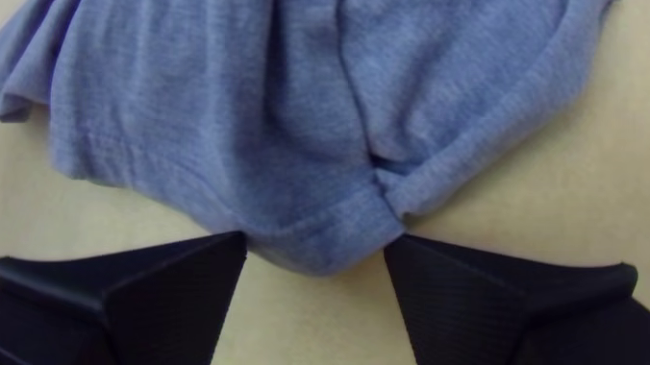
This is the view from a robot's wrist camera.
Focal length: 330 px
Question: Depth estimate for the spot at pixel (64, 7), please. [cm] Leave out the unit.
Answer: 8.9

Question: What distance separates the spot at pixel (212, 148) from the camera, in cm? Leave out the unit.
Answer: 9.5

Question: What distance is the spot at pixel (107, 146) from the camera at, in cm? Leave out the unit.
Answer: 10.7

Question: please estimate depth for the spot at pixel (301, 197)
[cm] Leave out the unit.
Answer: 10.0

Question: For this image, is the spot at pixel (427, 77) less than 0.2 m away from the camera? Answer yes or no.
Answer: yes

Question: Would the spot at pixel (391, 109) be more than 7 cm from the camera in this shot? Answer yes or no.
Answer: yes

